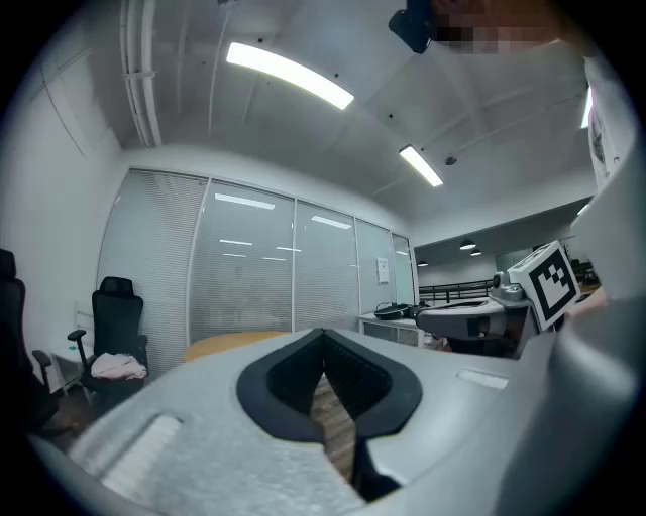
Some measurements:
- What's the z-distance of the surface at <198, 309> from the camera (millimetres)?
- Seen from the camera, the surface at <198, 309> lies at a depth of 1158 mm.
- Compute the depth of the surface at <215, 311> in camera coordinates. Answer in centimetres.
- Along the camera's viewing axis, the surface at <215, 311> is 124.4 cm out.
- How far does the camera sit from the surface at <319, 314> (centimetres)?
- From the viewpoint of this photo, the surface at <319, 314> is 185.5 cm away.
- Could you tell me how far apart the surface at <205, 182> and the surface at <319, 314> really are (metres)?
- The real-world distance between the surface at <205, 182> and the surface at <319, 314> is approximately 2.080 m.
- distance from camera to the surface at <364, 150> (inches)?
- In camera coordinates, the surface at <364, 150> has a depth of 97.6 in.
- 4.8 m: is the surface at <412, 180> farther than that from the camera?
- Nope
